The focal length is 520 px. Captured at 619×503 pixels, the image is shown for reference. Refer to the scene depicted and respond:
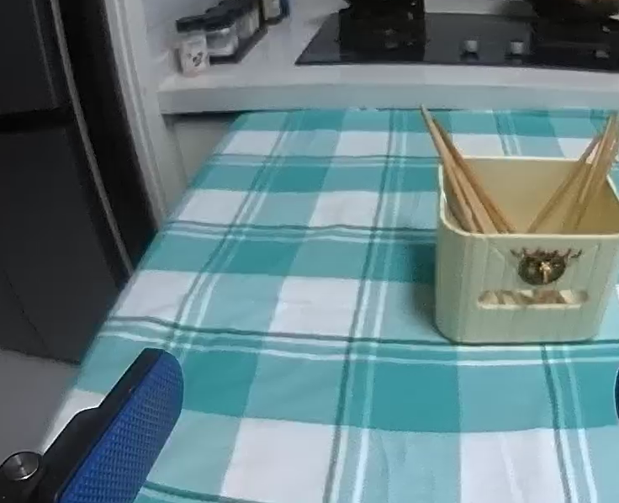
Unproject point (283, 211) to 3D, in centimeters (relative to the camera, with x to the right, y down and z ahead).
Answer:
(-3.3, -4.9, 64.4)

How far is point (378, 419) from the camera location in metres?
0.397

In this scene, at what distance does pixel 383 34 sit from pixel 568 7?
38.1cm

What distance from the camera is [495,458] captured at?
0.352 metres

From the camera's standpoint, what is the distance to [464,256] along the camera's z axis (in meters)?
0.388

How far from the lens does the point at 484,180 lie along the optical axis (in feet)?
1.543

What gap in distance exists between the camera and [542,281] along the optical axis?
38.5 centimetres

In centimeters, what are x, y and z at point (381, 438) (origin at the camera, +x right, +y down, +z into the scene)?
(5.2, 14.6, 38.3)

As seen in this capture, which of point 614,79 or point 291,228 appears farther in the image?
point 614,79

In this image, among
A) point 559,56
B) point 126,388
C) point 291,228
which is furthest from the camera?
point 559,56

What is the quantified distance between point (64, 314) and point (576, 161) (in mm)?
1267

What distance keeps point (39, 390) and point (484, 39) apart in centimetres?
152.3

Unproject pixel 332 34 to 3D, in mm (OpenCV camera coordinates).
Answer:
(40, -463, 1050)

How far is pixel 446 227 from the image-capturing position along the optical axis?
15.29 inches

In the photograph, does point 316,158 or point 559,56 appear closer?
point 316,158

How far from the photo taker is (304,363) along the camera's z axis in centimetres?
45.2

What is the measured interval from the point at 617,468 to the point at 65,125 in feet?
3.306

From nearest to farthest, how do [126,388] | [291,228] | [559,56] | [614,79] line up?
[126,388] < [291,228] < [614,79] < [559,56]

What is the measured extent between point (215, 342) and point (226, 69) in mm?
637

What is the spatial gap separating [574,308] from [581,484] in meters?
0.152

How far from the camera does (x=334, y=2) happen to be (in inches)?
50.29

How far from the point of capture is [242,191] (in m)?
0.691

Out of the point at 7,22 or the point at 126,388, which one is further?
the point at 7,22
